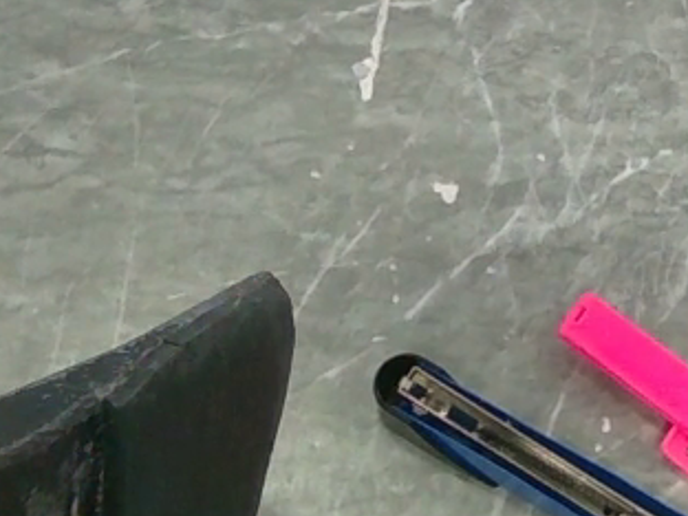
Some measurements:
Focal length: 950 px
Of the two, point [241, 514] and point [625, 221], the farther is point [625, 221].
Along the camera's viewing axis, point [369, 245] is forty-six centimetres out.
The direct distance between point [625, 221] and point [62, 133] works out to twenty-seven centimetres.
From the viewpoint of this photo, point [534, 389] is forty-three centimetres away.
Point [682, 250] sits forty-six centimetres from the camera.
From where the picture was taken, point [60, 327] is about forty-four centimetres away.
Looking through the camera, point [62, 133] is about forty-eight centimetres away.
The Euclidean distance from point [60, 327] to point [369, 245] measures thirteen centimetres.
